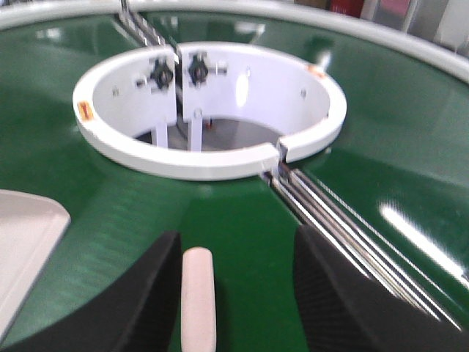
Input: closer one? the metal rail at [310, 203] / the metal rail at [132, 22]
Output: The metal rail at [310, 203]
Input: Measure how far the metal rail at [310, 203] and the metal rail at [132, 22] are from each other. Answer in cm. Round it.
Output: Around 103 cm
